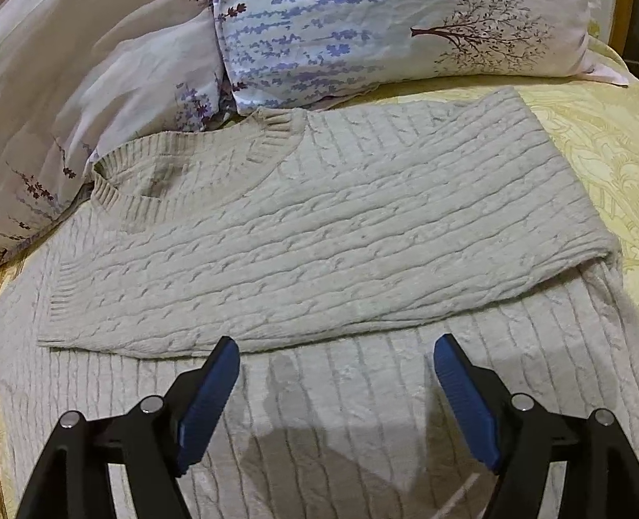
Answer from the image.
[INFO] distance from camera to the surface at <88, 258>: 20.4 cm
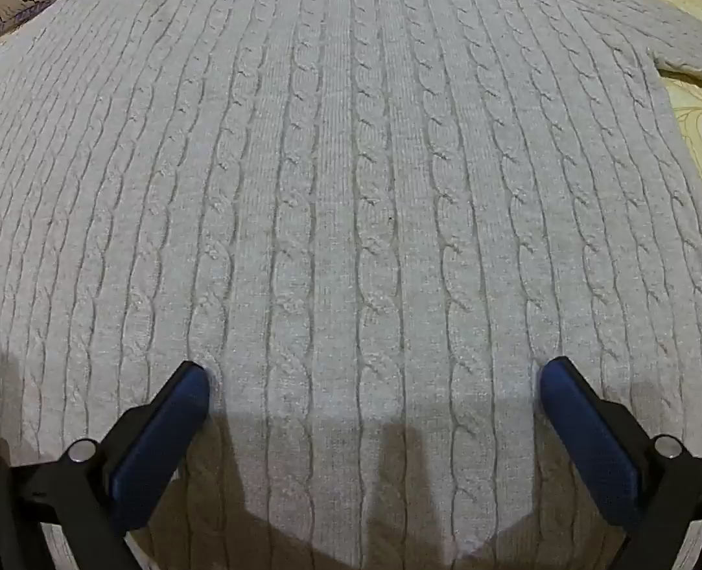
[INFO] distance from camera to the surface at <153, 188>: 12.1 cm
